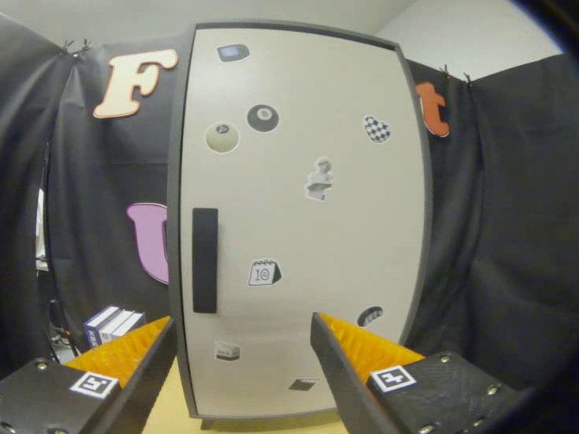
Estimate, in the real 3D scene, the distance from the spot at pixel x=167, y=105 to the spot at pixel x=195, y=340.
1. 38.2 centimeters 2. 75.1 centimeters 3. 290.5 centimeters 4. 147.7 centimeters
2. 75.1 centimeters
Is it the spot at pixel x=215, y=323 or the spot at pixel x=167, y=105 that's farther from the camera?
1. the spot at pixel x=215, y=323 2. the spot at pixel x=167, y=105
2. the spot at pixel x=167, y=105
What distance is the spot at pixel x=257, y=315 from the camera at?
1. 33.3 centimeters 2. 15.8 centimeters 3. 7.5 centimeters 4. 70.1 centimeters
1. 33.3 centimeters
Which object has the greater depth, the spot at pixel x=209, y=150 or the spot at pixel x=357, y=287?
1. the spot at pixel x=209, y=150 2. the spot at pixel x=357, y=287
2. the spot at pixel x=357, y=287
Tell me the distance between the camera and the spot at pixel x=201, y=286.
1. 17.6 centimeters 2. 52.9 centimeters 3. 30.5 centimeters 4. 10.1 centimeters
3. 30.5 centimeters
